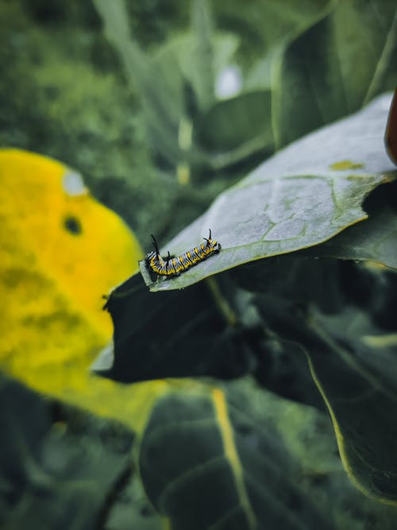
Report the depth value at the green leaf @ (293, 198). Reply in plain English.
Depth: 17.2 centimeters.

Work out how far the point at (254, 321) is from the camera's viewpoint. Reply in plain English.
I'd estimate 23.0 centimeters.

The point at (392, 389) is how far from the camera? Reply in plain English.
Roughly 18.9 centimeters from the viewpoint.

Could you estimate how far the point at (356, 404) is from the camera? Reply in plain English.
It's about 18.0 centimeters away.

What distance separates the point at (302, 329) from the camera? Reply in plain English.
20.6 centimeters or so.

